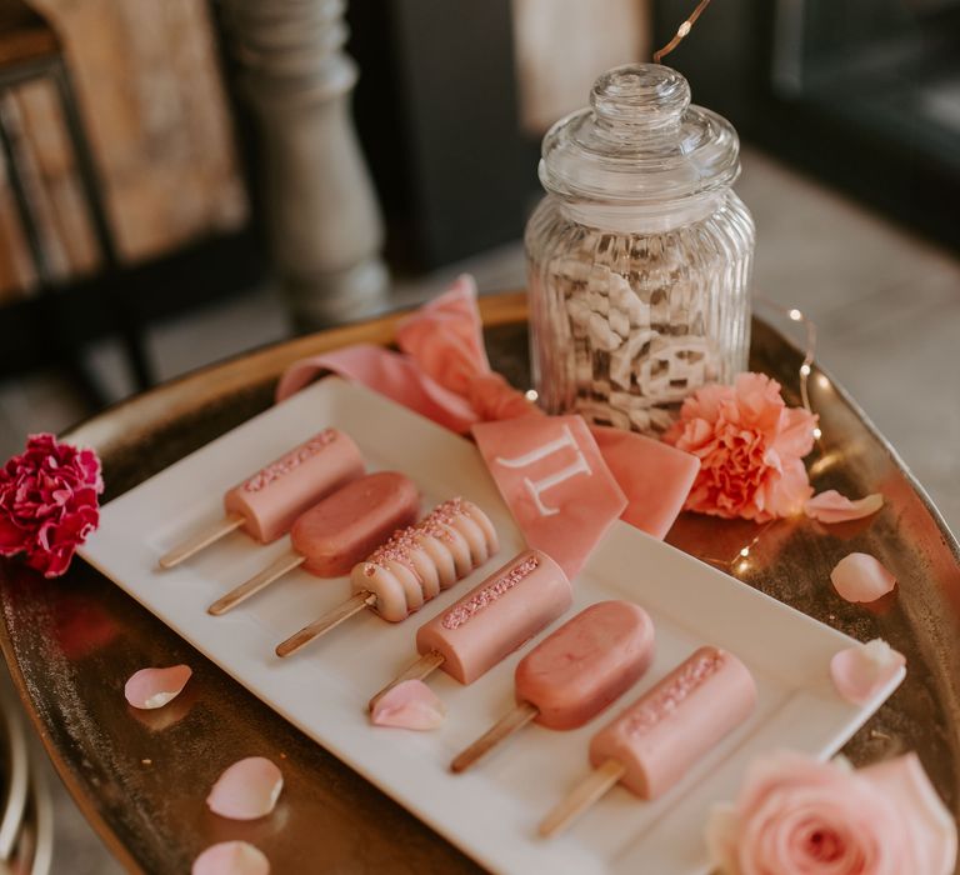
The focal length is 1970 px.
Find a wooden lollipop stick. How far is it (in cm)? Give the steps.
Pixel: (326, 623)
Edges: (276, 654), (373, 594)
Span in the image = sqrt((373 - 276)^2 + (654 - 594)^2) = 114 px
True span ≈ 4.9 cm
Distance = focal length * true span / span in the image = 1970 * 4.9 / 114 = 84.7 cm
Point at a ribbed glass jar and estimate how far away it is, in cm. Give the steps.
Pixel: (638, 254)
Edges: (625, 426), (650, 64)
Span in the image = sqrt((650 - 625)^2 + (426 - 64)^2) = 363 px
True span ≈ 16.7 cm
Distance = focal length * true span / span in the image = 1970 * 16.7 / 363 = 90.6 cm
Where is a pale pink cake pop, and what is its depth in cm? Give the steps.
Pixel: (294, 484)
Edges: (243, 524), (355, 444)
Span in the image = sqrt((355 - 243)^2 + (524 - 444)^2) = 138 px
True span ≈ 6.5 cm
Distance = focal length * true span / span in the image = 1970 * 6.5 / 138 = 92.8 cm
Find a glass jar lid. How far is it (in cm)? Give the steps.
Pixel: (639, 144)
Edges: (544, 149), (736, 139)
Span in the image = sqrt((736 - 544)^2 + (149 - 139)^2) = 192 px
True span ≈ 8.7 cm
Distance = focal length * true span / span in the image = 1970 * 8.7 / 192 = 89.3 cm
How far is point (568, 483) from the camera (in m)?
0.920
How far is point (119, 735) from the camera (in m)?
0.846
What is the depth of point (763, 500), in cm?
91.6
